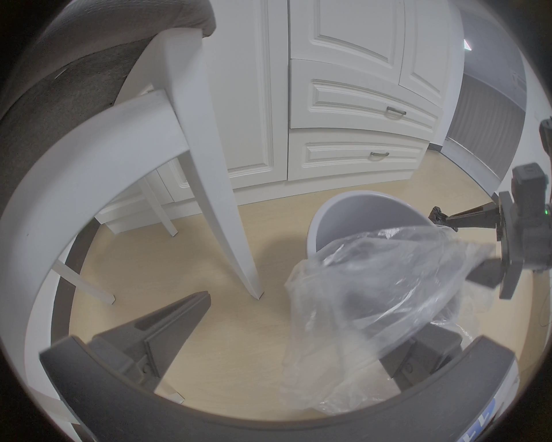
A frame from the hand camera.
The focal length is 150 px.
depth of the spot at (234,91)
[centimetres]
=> 27.6 cm.
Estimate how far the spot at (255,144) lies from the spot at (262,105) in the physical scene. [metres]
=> 0.110 m.
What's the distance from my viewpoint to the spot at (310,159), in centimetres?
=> 46.9 cm.
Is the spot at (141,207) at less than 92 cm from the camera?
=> Yes.
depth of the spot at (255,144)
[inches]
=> 15.5 in.
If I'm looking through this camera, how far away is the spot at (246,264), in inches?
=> 7.9 in.
